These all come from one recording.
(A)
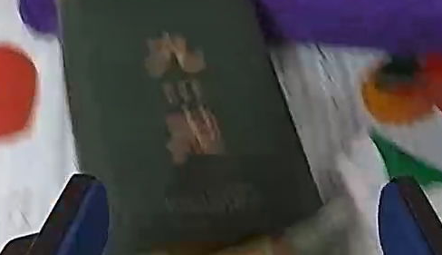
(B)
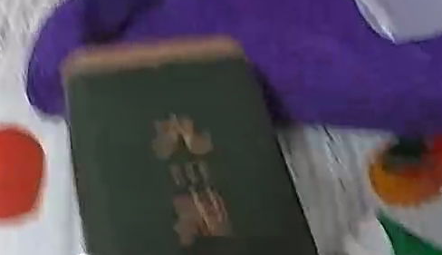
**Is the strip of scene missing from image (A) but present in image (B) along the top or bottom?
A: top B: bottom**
A

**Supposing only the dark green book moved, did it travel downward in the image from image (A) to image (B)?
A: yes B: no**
A

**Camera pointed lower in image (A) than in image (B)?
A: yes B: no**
A

